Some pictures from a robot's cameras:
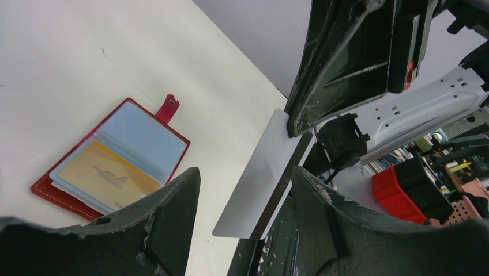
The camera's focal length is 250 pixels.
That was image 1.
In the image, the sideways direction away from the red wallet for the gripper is right.
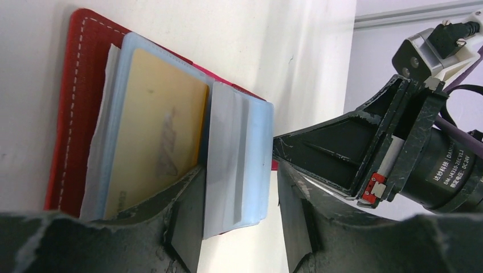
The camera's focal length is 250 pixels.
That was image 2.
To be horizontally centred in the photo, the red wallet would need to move right.
